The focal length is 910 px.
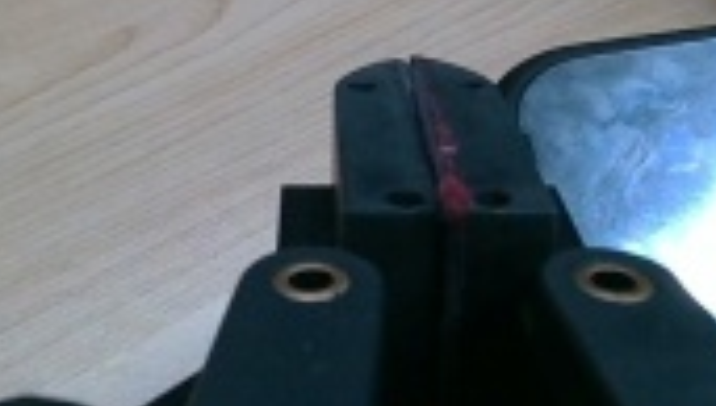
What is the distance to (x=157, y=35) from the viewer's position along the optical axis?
0.872ft

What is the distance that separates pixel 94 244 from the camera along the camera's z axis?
0.213 meters

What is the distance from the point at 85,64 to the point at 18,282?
0.246 feet

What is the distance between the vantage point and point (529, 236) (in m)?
0.081

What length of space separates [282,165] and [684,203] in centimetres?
14.9

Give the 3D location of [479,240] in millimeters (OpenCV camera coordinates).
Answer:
(10, 3, 81)

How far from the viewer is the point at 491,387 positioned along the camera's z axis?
8.6 cm

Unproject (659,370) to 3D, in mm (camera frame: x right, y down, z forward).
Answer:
(20, 11, 64)

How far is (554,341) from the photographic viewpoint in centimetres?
7.1

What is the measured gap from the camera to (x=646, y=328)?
69 mm

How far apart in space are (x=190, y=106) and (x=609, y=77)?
0.149 m

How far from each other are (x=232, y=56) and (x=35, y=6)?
63 mm

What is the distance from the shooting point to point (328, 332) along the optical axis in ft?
0.223

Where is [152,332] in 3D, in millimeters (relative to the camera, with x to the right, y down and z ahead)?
(-45, 28, 201)

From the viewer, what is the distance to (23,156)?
0.227 meters

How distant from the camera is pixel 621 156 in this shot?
108 mm
